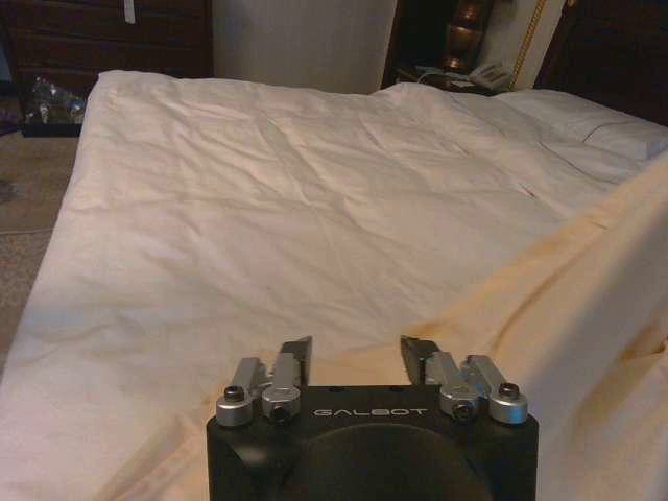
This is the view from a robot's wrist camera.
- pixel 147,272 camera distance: 0.598 metres
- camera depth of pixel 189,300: 0.568 metres
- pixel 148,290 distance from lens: 0.571 metres
